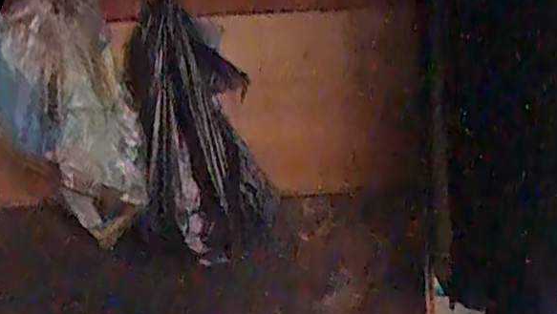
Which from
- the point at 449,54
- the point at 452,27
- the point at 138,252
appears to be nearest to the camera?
the point at 452,27

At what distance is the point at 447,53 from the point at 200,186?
13.33 inches

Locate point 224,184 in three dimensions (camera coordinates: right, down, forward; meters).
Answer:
(-0.053, 0.027, 0.637)

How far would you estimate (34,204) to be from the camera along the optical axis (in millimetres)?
670

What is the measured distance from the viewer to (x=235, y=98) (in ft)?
2.119

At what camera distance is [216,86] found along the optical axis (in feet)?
2.075

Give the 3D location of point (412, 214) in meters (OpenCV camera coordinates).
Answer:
(0.136, 0.058, 0.652)

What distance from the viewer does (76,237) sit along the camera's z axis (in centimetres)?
66.7

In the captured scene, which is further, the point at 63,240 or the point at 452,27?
the point at 63,240

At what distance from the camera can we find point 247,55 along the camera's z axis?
63.6 centimetres

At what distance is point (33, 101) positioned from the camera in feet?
2.055

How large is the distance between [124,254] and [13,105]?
0.182 m

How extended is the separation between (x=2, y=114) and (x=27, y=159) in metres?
0.051

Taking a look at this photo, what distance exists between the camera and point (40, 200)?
0.666 m

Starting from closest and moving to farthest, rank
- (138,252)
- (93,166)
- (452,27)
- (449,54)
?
(452,27)
(449,54)
(93,166)
(138,252)

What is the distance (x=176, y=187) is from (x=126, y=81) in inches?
4.44

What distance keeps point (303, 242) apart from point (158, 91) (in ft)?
0.688

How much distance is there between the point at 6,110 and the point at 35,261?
167 millimetres

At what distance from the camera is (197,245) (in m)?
0.644

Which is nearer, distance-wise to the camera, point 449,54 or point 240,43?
point 449,54

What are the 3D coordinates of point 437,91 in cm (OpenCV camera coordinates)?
(10.6, -4.4, 43.0)

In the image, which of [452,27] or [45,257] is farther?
[45,257]

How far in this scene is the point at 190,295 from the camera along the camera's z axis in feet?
2.181
